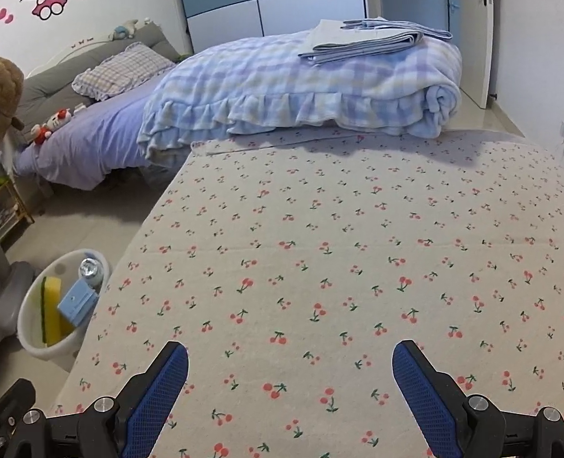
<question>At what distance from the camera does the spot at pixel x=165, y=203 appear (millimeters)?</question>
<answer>418 mm.</answer>
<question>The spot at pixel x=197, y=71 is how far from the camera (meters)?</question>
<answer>0.557 m.</answer>
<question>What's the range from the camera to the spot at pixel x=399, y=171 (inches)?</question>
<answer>15.7 in.</answer>
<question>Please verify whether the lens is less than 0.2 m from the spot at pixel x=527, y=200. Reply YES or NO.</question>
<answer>NO.</answer>
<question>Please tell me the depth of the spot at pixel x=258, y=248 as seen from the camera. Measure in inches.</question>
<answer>12.4 in.</answer>
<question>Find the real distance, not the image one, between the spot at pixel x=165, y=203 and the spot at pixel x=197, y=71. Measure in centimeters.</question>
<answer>34.4 cm.</answer>
